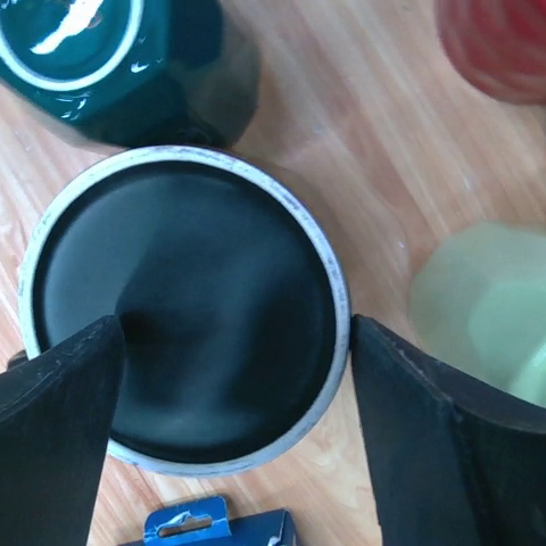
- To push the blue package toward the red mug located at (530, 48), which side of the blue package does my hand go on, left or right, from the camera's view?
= left
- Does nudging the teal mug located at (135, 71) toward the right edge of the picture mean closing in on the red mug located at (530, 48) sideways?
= yes
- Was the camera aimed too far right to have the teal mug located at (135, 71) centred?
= yes
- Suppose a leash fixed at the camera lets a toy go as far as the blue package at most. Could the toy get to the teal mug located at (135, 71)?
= yes
